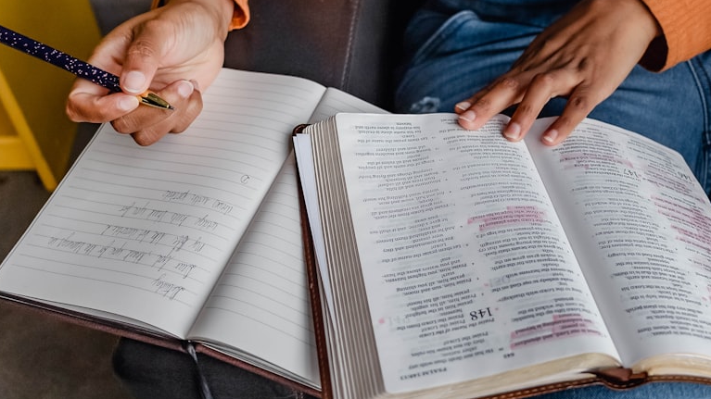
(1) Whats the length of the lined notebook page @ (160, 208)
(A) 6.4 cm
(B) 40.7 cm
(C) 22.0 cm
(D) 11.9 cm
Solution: C
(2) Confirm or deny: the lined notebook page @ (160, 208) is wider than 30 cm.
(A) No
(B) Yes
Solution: A
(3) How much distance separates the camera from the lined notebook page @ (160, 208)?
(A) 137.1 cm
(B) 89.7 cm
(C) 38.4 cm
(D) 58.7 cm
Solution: D
